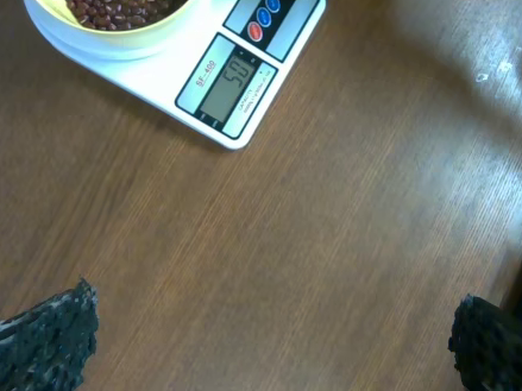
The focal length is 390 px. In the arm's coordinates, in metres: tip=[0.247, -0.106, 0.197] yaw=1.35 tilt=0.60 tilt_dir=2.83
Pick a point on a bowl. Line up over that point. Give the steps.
Bowl: at (133, 44)
Where the gripper would land: (263, 259)
Error right in the picture ≈ -0.093 m
Error up in the picture ≈ 0.148 m
Picture right, in the arm's axes = (cos(yaw), sin(yaw)) = (cos(1.35), sin(1.35)) = (0.219, 0.976)
Picture up, in the arm's axes = (-sin(yaw), cos(yaw)) = (-0.976, 0.219)
Move = error right · picture right + error up · picture up = -0.093 · (0.219, 0.976) + 0.148 · (-0.976, 0.219) = (-0.165, -0.058) m
Goal = tip + move = (0.247, -0.106) + (-0.165, -0.058) = (0.082, -0.164) m
Distance to move = √((-0.165)² + (-0.058)²) = 0.175 m
Lined up already (within 0.02 m)? 0.175 ≥ 0.02, so no
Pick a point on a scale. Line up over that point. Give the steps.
Scale: at (211, 80)
Where the gripper would land: (263, 259)
Error right in the picture ≈ -0.043 m
Error up in the picture ≈ 0.137 m
Picture right, in the arm's axes = (cos(yaw), sin(yaw)) = (cos(1.35), sin(1.35)) = (0.219, 0.976)
Picture up, in the arm's axes = (-sin(yaw), cos(yaw)) = (-0.976, 0.219)
Move = error right · picture right + error up · picture up = -0.043 · (0.219, 0.976) + 0.137 · (-0.976, 0.219) = (-0.143, -0.012) m
Goal = tip + move = (0.247, -0.106) + (-0.143, -0.012) = (0.104, -0.118) m
Distance to move = √((-0.143)² + (-0.012)²) = 0.144 m
Lined up already (within 0.02 m)? 0.144 ≥ 0.02, so no
